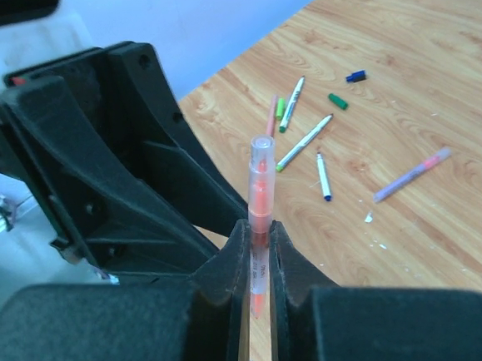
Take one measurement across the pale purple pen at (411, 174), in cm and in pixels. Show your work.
Real size: about 12.2 cm
Opposite edges: (374, 200), (449, 149)
Size in the image = sqrt((449 - 374)^2 + (200 - 149)^2) = 91 px
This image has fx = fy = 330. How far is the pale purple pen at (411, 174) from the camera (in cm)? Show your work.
Distance from the camera = focal length * real size / size in the image = 330 * 12.2 / 91 = 44.2 cm
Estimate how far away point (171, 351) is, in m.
0.032
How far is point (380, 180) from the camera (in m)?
0.446
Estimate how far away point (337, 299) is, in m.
0.034
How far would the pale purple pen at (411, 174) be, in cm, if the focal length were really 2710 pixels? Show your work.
Distance from the camera = focal length * real size / size in the image = 2710 * 12.2 / 91 = 363.3 cm
